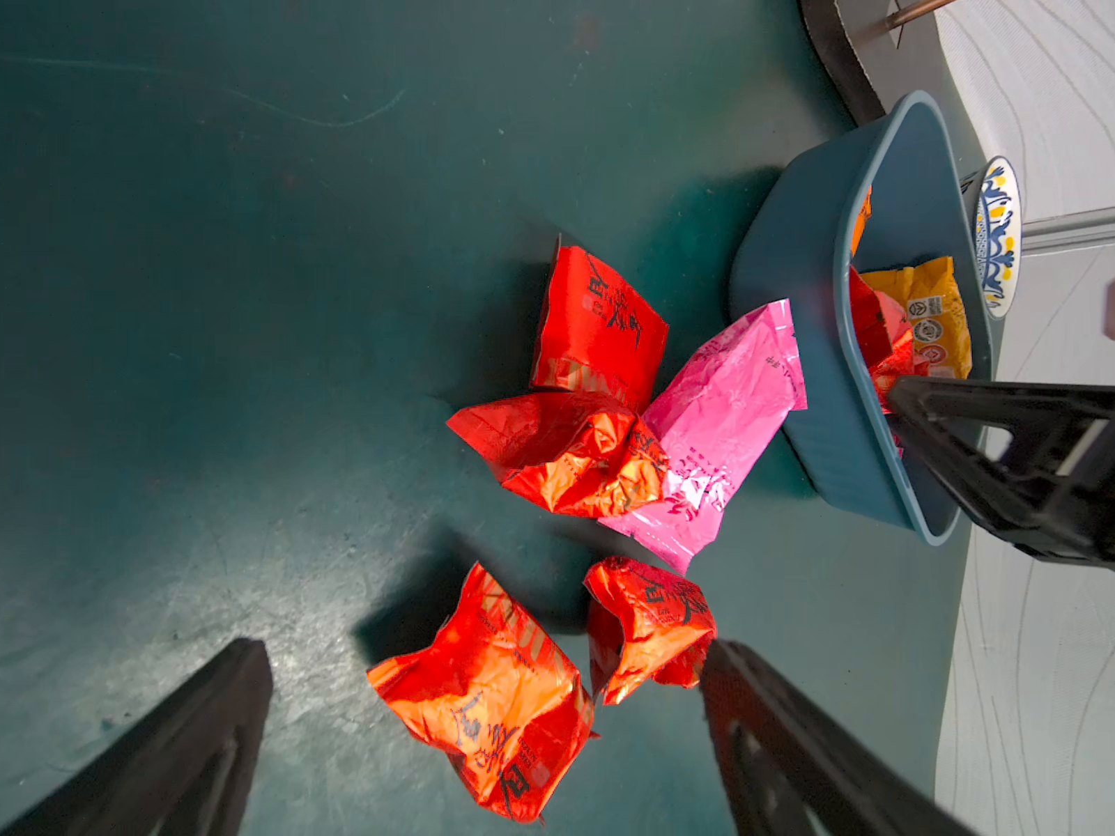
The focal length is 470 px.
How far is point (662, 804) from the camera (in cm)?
26.8
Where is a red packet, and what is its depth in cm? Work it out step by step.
Position in the image: (488, 694)
Edges: (435, 640), (566, 773)
Apparent size = sqrt((566 - 435)^2 + (773 - 640)^2) = 187 px
Real size ≈ 6.6 cm
Depth = focal length * real size / apparent size = 470 * 6.6 / 187 = 16.6 cm
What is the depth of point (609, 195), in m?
0.220
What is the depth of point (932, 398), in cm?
26.1
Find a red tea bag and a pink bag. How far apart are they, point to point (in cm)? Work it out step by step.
Red tea bag: at (650, 619), depth ≈ 18.3 cm
Pink bag: at (715, 419), depth ≈ 20.1 cm
Gap across the image ≈ 8.1 cm
Depth gap = 20.1 - 18.3 = 1.8 cm
Total distance = sqrt(gap across the image^2 + depth gap^2) = sqrt(8.1^2 + 1.8^2) = 8.3 cm
